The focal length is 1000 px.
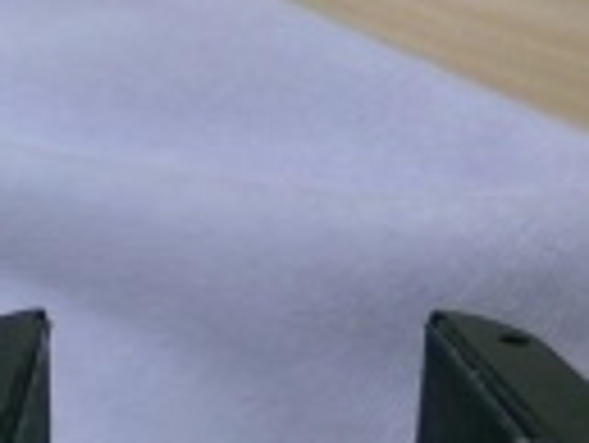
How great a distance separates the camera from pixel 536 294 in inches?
6.58

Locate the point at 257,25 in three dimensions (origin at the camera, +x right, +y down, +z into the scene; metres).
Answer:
(-0.009, -0.044, 0.232)

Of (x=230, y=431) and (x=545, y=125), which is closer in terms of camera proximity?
(x=230, y=431)

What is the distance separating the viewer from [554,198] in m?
0.176

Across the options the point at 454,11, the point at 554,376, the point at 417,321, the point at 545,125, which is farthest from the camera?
the point at 454,11

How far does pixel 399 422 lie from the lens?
0.169 meters

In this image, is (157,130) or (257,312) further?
(157,130)

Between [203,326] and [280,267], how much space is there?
1.8cm

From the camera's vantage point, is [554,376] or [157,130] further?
[157,130]

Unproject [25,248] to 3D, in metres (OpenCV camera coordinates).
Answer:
(-0.056, 0.006, 0.202)

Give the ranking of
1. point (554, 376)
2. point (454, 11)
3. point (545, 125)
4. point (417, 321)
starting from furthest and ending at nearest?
point (454, 11) > point (545, 125) > point (417, 321) > point (554, 376)

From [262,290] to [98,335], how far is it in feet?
0.113

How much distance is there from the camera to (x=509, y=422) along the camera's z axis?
8.3cm

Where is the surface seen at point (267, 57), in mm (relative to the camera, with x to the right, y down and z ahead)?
(-7, -36, 226)

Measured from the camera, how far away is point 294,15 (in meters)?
0.232

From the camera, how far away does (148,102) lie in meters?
0.226

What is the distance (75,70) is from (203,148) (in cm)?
4.4

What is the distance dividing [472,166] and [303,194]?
0.033 m

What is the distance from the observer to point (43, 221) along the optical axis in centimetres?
20.2

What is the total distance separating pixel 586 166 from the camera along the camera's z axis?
191 millimetres

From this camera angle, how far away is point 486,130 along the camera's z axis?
203mm
